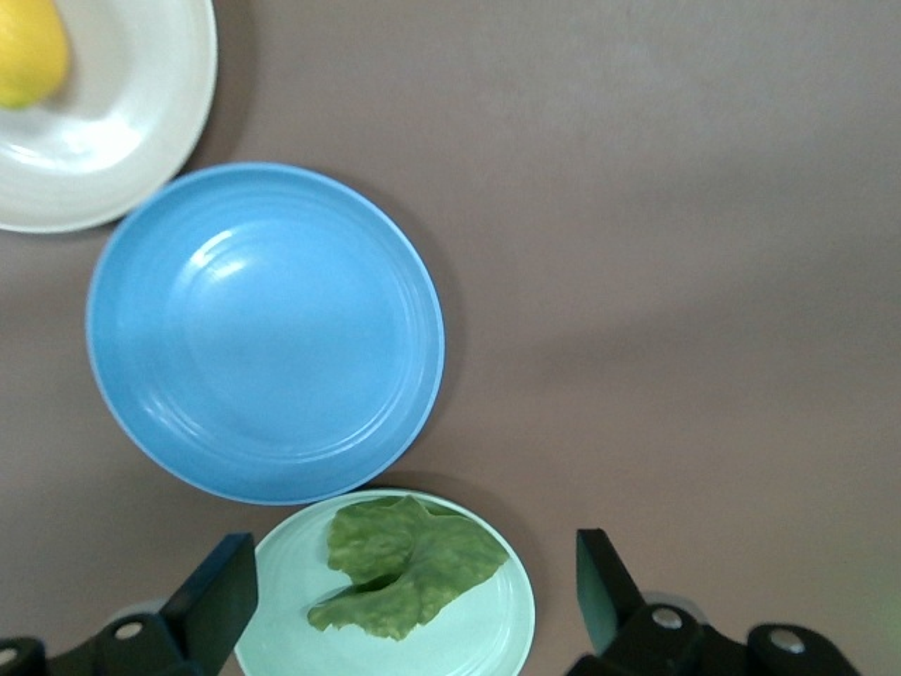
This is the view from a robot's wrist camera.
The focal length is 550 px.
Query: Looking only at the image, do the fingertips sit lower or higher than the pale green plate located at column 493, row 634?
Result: higher
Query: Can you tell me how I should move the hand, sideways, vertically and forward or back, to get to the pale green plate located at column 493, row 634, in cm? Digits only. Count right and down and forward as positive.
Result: [4.0, 16.8, 19.3]
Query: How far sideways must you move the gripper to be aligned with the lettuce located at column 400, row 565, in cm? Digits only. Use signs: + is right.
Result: -2.3
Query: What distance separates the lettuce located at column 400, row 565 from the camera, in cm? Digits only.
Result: 36.2
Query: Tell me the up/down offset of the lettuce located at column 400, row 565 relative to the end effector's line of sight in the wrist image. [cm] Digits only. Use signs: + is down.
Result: 11.3
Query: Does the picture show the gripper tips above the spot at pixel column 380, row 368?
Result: no
